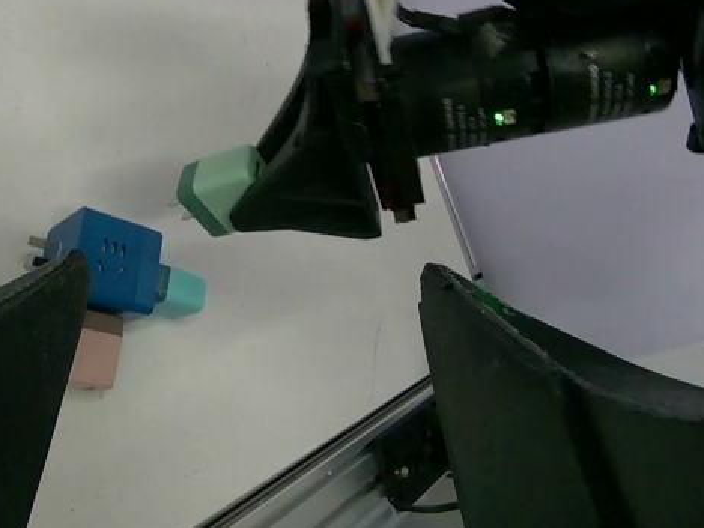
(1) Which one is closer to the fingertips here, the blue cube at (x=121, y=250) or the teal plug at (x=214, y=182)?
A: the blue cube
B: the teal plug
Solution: B
